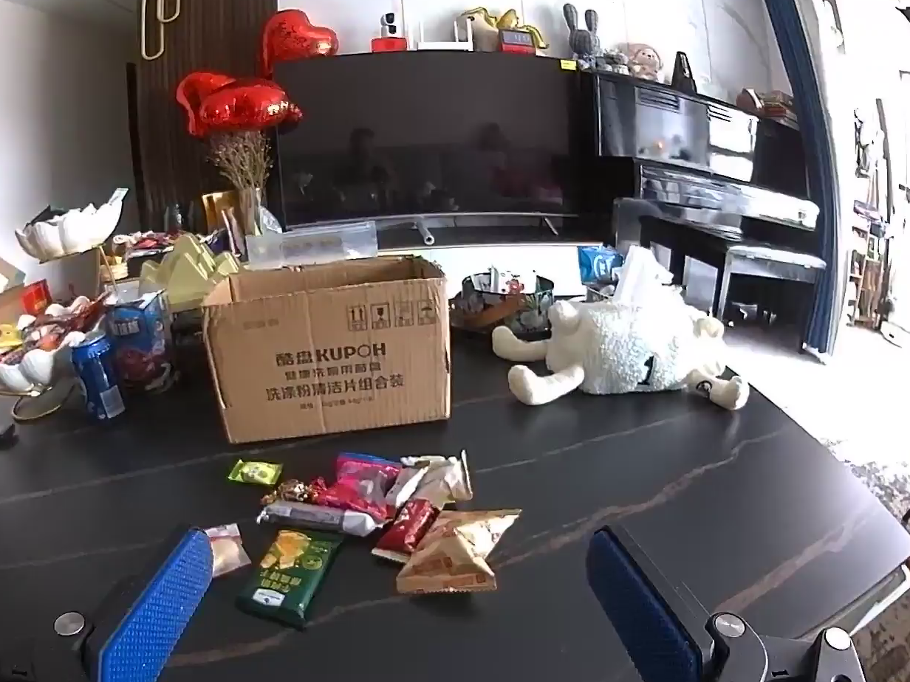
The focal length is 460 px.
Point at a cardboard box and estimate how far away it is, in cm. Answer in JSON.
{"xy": [337, 347], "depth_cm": 41.2}
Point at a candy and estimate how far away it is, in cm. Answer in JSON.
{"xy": [415, 517], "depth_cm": 32.6}
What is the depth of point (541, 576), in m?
0.287
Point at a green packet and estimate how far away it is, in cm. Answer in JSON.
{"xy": [288, 577], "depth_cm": 28.6}
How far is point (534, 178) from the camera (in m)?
1.671
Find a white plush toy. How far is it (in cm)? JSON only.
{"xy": [653, 344], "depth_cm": 46.7}
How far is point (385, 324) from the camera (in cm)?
40.9
